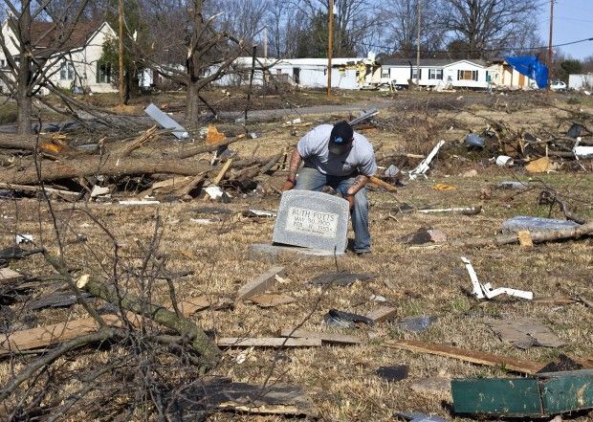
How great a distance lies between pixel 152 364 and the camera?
14.2ft

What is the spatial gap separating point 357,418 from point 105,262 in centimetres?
443

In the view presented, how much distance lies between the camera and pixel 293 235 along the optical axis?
937cm

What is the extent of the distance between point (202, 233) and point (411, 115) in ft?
42.1

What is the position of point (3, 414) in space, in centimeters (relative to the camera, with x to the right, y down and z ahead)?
(-154, 107, 451)

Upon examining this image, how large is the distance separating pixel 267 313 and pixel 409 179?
10.9 m

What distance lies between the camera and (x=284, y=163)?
1692 cm

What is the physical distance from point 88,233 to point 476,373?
20.8ft

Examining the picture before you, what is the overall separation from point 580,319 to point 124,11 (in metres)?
43.8

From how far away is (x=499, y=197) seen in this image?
14.3 metres

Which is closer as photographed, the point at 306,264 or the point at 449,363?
the point at 449,363

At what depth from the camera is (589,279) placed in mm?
8156

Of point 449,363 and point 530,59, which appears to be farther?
point 530,59

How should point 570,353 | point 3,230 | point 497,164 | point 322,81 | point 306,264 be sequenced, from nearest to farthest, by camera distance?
point 570,353 → point 306,264 → point 3,230 → point 497,164 → point 322,81

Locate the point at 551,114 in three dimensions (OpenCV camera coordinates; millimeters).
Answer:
(10095, -3826, 33969)

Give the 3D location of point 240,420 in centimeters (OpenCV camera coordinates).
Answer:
(-31, 114, 468)

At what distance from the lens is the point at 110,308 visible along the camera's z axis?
22.0ft

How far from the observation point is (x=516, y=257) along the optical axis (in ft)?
30.1

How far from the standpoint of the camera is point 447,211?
12984mm

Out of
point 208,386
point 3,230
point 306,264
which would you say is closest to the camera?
point 208,386

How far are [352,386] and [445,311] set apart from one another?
2.02 m

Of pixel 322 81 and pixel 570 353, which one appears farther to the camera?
pixel 322 81

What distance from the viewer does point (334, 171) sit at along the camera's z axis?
947cm
